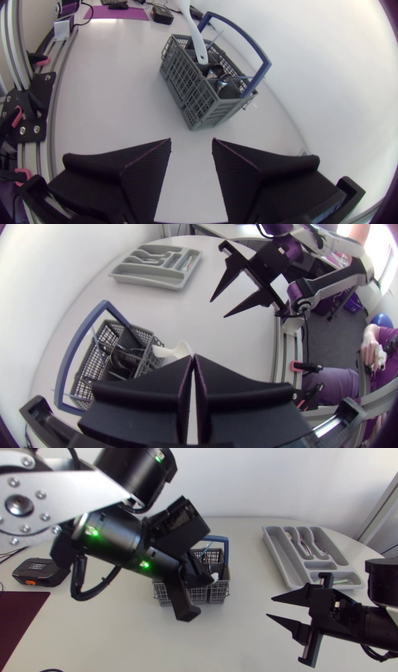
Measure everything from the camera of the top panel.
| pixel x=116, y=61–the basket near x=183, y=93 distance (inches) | 8.9 |
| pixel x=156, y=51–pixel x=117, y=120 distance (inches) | 11.7 |
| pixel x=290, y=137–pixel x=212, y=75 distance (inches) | 18.6 |
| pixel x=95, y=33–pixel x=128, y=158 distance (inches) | 21.3 |
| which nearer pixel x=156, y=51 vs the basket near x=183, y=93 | basket near x=183, y=93 |
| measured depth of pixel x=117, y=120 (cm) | 25.2 |
